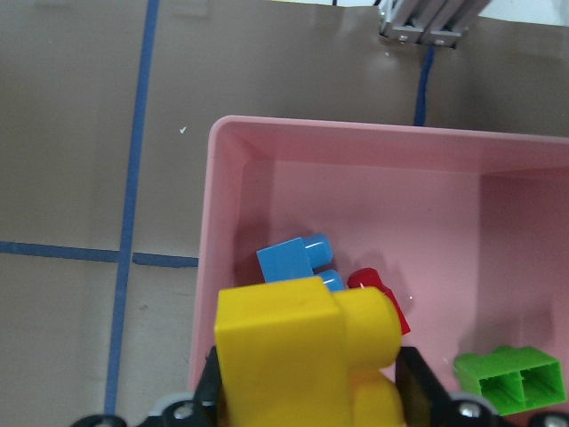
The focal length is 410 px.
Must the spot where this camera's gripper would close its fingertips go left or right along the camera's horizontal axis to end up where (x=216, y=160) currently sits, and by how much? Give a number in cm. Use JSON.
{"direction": "left", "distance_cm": 5.8}

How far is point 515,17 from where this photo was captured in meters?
0.372

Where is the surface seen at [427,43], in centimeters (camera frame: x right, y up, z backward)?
(12.3, 15.0, -36.0)

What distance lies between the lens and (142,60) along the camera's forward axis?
368 mm

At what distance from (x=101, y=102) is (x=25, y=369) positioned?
24.5 centimetres

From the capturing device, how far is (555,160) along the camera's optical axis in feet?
0.993

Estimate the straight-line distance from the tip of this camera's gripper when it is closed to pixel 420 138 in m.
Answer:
0.172

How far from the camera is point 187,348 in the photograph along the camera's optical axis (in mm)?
360

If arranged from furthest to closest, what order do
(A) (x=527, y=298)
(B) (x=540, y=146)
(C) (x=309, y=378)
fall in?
(A) (x=527, y=298)
(B) (x=540, y=146)
(C) (x=309, y=378)

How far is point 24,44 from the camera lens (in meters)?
0.369

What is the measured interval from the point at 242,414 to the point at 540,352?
306 mm

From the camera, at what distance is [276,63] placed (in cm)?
36.7

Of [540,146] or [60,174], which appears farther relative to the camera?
[60,174]

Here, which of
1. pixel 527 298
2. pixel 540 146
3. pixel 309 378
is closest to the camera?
pixel 309 378

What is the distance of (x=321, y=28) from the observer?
368mm

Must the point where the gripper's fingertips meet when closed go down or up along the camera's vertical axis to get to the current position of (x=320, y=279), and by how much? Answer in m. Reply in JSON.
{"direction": "up", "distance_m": 0.035}

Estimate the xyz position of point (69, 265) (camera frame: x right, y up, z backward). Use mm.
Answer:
(-191, -44, -363)

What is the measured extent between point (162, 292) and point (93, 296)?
6.1 centimetres

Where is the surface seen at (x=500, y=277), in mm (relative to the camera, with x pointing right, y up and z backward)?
(186, -54, -358)

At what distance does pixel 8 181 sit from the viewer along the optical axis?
0.366 m

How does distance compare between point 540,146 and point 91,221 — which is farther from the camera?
point 91,221

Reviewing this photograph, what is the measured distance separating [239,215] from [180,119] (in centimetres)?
10.1

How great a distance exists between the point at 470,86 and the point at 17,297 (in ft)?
1.450

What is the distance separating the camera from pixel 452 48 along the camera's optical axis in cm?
36.6

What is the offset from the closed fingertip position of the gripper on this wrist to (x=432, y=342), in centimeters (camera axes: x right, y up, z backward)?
(11.4, -5.3, -19.7)

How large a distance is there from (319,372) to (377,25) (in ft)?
1.097
